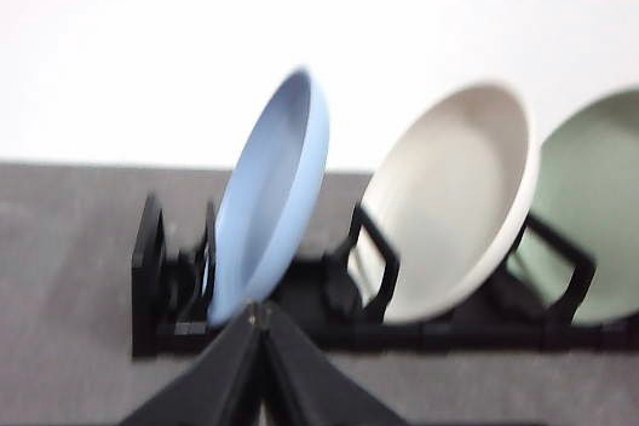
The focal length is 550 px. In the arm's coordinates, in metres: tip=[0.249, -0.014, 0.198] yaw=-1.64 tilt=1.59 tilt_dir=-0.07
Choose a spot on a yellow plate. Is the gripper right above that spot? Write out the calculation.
Yellow plate: pixel (454, 200)
Where the gripper would land: below the picture
Error right in the picture: about 0.162 m
Error up in the picture: about 0.323 m
Picture right, in the arm's axes = (cos(yaw), sin(yaw)) = (cos(-1.64), sin(-1.64)) = (-0.069, -0.998)
Picture up, in the arm's axes = (-sin(yaw), cos(yaw)) = (0.998, -0.069)
Move = error right * picture right + error up * picture up = 0.162 * (-0.069, -0.998) + 0.323 * (0.998, -0.069) = (0.311, -0.184) m
Target = tip + move = (0.249, -0.014) + (0.311, -0.184) = (0.560, -0.198) m
Distance to move = sqrt(0.311^2 + (-0.184)^2) = 0.361 m
Lined up (within 0.02 m)? 0.361 >= 0.02, so no
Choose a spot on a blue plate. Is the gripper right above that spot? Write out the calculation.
Blue plate: pixel (272, 196)
Where the gripper would land: below the picture
Error right in the picture: about 0.015 m
Error up in the picture: about 0.348 m
Picture right, in the arm's axes = (cos(yaw), sin(yaw)) = (cos(-1.64), sin(-1.64)) = (-0.069, -0.998)
Picture up, in the arm's axes = (-sin(yaw), cos(yaw)) = (0.998, -0.069)
Move = error right * picture right + error up * picture up = 0.015 * (-0.069, -0.998) + 0.348 * (0.998, -0.069) = (0.346, -0.039) m
Target = tip + move = (0.249, -0.014) + (0.346, -0.039) = (0.595, -0.053) m
Distance to move = sqrt(0.346^2 + (-0.039)^2) = 0.348 m
Lined up (within 0.02 m)? 0.348 >= 0.02, so no
